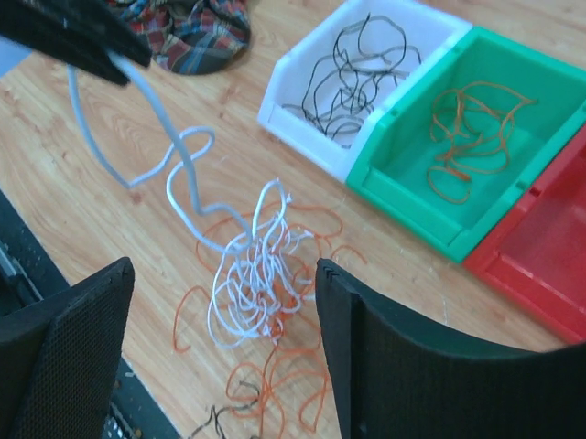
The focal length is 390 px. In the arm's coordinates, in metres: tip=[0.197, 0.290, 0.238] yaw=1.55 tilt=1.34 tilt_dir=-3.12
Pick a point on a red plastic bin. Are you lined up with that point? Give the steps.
Red plastic bin: pixel (553, 256)
Spot straight below the gripper: (283, 353)
Gap right in the picture ~ 0.236 m
Gap up in the picture ~ 0.071 m
Picture right, in the arm's axes = (cos(yaw), sin(yaw)) = (cos(1.55), sin(1.55)) = (0.021, 1.000)
Picture up, in the arm's axes = (-sin(yaw), cos(yaw)) = (-1.000, 0.021)
Move = gap right * picture right + gap up * picture up = 0.236 * (0.021, 1.000) + 0.071 * (-1.000, 0.021) = (-0.066, 0.237) m
Target = tip + move = (0.197, 0.290) + (-0.066, 0.237) = (0.131, 0.527) m
Distance to move = sqrt((-0.066)**2 + 0.237**2) = 0.246 m
Lined up (within 0.02 m)? 0.246 >= 0.02, so no
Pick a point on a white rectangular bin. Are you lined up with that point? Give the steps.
White rectangular bin: pixel (323, 81)
Spot straight below the gripper: (283, 353)
Gap right in the picture ~ 0.060 m
Gap up in the picture ~ 0.277 m
Picture right, in the arm's axes = (cos(yaw), sin(yaw)) = (cos(1.55), sin(1.55)) = (0.021, 1.000)
Picture up, in the arm's axes = (-sin(yaw), cos(yaw)) = (-1.000, 0.021)
Move = gap right * picture right + gap up * picture up = 0.060 * (0.021, 1.000) + 0.277 * (-1.000, 0.021) = (-0.276, 0.066) m
Target = tip + move = (0.197, 0.290) + (-0.276, 0.066) = (-0.079, 0.356) m
Distance to move = sqrt((-0.276)**2 + 0.066**2) = 0.284 m
Lined up (within 0.02 m)? 0.284 >= 0.02, so no
